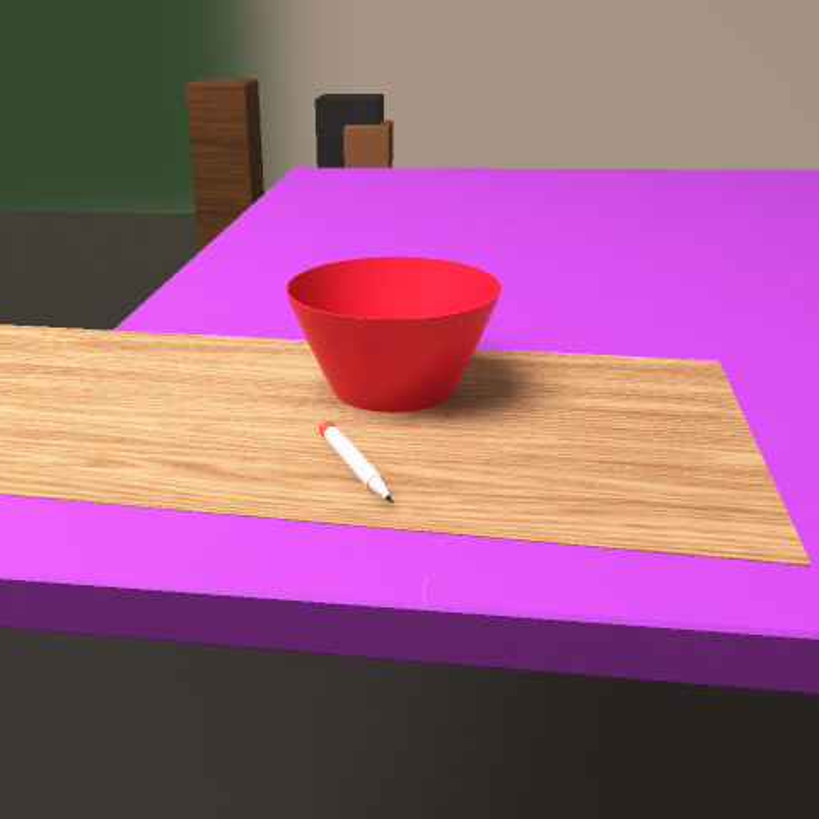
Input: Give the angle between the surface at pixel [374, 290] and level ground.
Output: 69°
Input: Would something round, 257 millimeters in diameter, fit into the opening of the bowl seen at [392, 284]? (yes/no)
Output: No
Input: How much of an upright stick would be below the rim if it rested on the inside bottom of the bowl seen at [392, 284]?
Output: 63 millimeters
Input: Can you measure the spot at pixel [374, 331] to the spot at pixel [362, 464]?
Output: 77 millimeters
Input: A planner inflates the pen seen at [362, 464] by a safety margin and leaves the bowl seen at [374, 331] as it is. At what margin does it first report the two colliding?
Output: 31 millimeters
